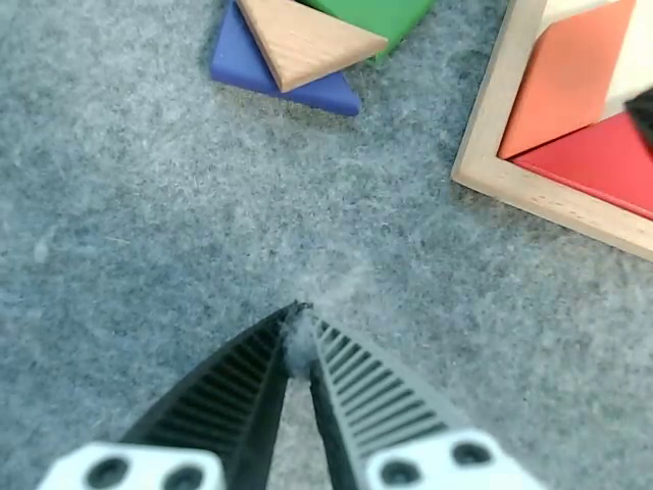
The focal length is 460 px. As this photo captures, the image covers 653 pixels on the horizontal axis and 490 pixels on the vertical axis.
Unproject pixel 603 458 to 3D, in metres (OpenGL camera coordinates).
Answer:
(0.085, -0.065, -0.140)

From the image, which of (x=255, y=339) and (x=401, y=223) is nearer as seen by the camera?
(x=255, y=339)

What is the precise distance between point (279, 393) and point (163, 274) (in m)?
0.053

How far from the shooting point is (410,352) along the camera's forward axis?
140 mm

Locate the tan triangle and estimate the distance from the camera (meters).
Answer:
[301, 42], 0.134 meters

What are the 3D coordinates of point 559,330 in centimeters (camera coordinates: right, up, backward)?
(7.3, -2.7, -14.5)

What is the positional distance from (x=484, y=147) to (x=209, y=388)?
10.5cm

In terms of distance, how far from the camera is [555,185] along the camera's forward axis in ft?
0.470

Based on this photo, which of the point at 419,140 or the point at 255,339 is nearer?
the point at 255,339

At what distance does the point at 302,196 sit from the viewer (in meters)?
0.144

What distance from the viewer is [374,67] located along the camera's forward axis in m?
0.152

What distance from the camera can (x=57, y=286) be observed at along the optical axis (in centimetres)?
13.4

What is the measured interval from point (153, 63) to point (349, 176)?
0.233ft

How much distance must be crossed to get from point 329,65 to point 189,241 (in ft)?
0.219

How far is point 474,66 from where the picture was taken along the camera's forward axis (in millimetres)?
155

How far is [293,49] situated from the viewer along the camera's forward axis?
13.3 centimetres

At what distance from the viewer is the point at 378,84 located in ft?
0.496
